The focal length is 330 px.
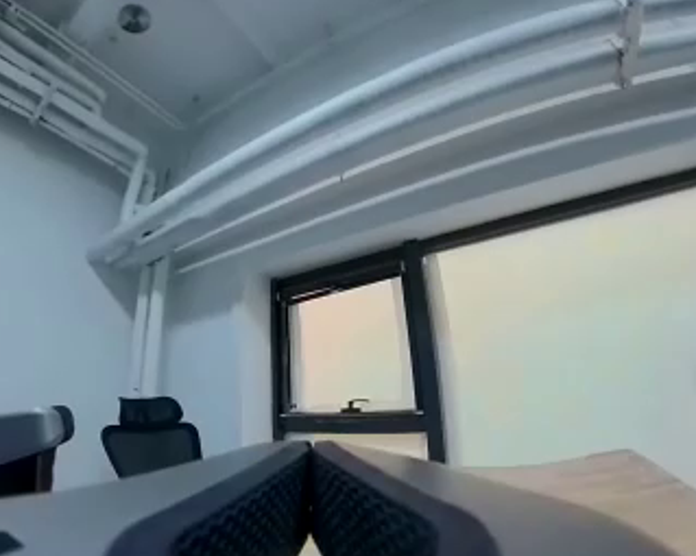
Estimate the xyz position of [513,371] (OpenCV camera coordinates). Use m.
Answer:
(0.763, 0.425, 1.419)

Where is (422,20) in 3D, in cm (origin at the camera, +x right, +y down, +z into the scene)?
(47.2, -151.4, 165.3)

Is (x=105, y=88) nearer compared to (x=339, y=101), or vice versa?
(x=339, y=101)

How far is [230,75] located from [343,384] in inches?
91.72

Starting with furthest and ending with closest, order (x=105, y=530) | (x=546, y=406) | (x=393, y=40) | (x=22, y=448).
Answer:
(x=393, y=40), (x=546, y=406), (x=22, y=448), (x=105, y=530)

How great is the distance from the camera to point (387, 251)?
179.4cm

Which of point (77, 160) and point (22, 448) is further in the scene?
point (77, 160)

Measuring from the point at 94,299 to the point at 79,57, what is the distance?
1.70 meters

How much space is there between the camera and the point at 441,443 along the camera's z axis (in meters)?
1.38

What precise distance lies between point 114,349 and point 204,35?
7.645 feet

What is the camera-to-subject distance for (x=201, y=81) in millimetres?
2162

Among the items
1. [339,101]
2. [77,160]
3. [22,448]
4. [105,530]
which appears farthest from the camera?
[77,160]

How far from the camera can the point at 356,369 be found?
5.813 ft

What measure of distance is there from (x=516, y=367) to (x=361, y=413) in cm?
79.5

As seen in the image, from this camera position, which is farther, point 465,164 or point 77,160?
point 77,160

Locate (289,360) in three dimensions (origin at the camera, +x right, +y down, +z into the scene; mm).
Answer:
(-354, 508, 1948)

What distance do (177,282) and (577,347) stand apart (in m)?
2.44

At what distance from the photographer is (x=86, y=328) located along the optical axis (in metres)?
1.85

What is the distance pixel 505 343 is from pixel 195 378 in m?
1.75

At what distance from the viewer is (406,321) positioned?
1638mm

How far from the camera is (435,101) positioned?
3.752ft

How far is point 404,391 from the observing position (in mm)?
1620

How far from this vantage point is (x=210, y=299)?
6.483ft
